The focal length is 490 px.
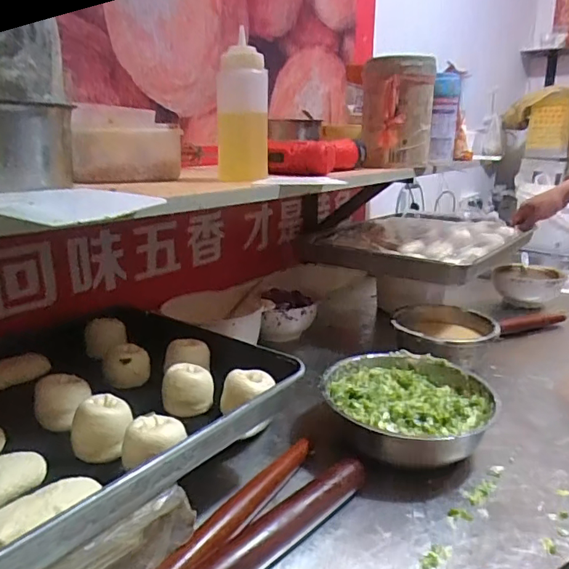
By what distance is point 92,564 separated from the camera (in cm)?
39.7

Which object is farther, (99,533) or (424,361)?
(424,361)

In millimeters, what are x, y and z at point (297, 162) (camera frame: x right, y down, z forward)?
(20, -185, 748)

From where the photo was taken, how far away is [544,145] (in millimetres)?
2245

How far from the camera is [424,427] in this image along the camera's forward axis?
2.132 feet

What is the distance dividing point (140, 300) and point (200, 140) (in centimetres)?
36.2

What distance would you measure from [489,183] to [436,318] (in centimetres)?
159.4

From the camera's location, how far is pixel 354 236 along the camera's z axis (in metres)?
1.296

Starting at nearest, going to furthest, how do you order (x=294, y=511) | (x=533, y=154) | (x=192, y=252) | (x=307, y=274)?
(x=294, y=511) < (x=192, y=252) < (x=307, y=274) < (x=533, y=154)

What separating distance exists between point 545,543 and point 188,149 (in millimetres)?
771

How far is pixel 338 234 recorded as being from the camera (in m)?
1.274

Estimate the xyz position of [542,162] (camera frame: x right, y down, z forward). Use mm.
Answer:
(1163, -548, 2215)

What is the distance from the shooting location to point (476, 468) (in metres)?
0.636

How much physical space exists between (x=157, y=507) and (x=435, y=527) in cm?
30.7

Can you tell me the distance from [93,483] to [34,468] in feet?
0.211

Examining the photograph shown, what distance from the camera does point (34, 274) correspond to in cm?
74.9

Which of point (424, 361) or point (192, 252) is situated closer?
point (424, 361)

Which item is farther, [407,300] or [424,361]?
[407,300]

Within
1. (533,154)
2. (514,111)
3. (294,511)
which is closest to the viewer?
(294,511)

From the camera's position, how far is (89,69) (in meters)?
0.760

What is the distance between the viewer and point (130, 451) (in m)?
0.457

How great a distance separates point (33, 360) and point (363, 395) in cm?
45.7

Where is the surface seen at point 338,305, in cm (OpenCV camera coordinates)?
(14.3, 5.5, 130.6)
